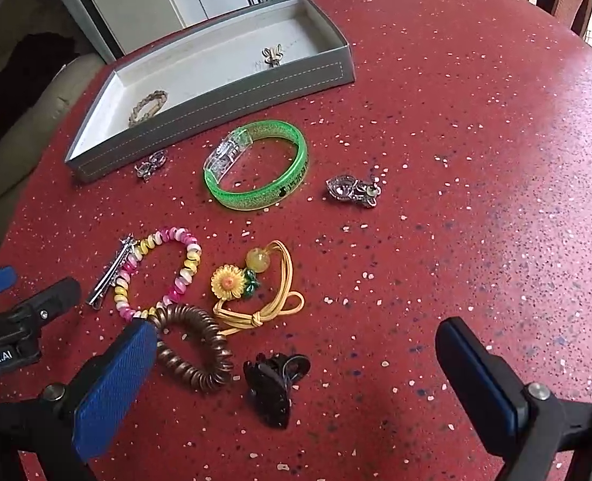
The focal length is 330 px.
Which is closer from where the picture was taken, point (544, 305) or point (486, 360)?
point (486, 360)

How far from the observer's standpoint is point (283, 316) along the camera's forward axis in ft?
0.564

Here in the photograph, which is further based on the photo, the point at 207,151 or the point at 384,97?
the point at 207,151

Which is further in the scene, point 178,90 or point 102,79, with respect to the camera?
point 102,79

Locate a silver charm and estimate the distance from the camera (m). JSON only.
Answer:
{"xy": [350, 189], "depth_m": 0.197}

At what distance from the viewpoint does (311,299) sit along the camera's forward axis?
6.81 inches

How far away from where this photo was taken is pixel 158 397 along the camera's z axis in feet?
0.537

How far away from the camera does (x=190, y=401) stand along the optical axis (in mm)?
158

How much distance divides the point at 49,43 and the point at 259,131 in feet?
4.709

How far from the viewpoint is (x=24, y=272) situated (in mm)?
265

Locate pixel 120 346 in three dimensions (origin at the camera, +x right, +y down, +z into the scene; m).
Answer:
(-0.053, 0.033, 0.087)

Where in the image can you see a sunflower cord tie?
[228,282]

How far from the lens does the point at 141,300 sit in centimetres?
20.2

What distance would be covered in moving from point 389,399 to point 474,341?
66 millimetres

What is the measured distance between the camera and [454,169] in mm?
190

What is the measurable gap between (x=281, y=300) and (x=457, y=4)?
1.424 ft

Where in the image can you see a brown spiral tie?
(195,364)

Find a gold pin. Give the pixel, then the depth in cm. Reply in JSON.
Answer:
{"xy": [272, 55], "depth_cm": 31.1}

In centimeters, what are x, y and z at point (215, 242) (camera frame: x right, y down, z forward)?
(-5.2, 0.2, 21.0)

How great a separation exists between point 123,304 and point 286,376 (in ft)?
0.405

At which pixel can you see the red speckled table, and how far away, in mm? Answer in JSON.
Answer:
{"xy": [519, 208], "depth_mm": 164}

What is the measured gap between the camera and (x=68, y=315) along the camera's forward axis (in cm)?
21.3

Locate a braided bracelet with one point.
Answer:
(147, 106)
